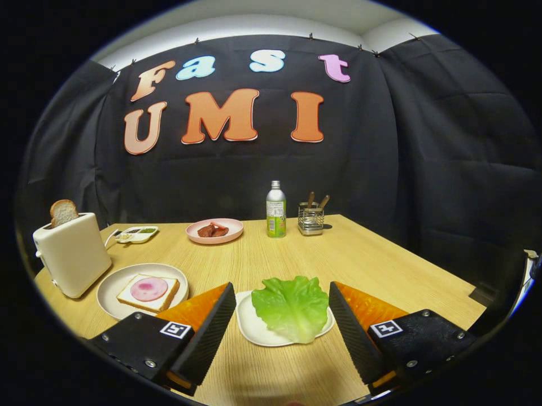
The distance from the camera to the spot at pixel 312,114 is 75.9 centimeters.
The distance from the camera to the spot at pixel 147,166 is 78.6 centimeters.
The distance from the camera to the spot at pixel 199,332 is 6.8 centimeters.
The distance from the camera to the spot at pixel 275,221 is 56.1 centimeters.
The distance from the camera to the spot at pixel 275,286 is 27.8 centimeters.
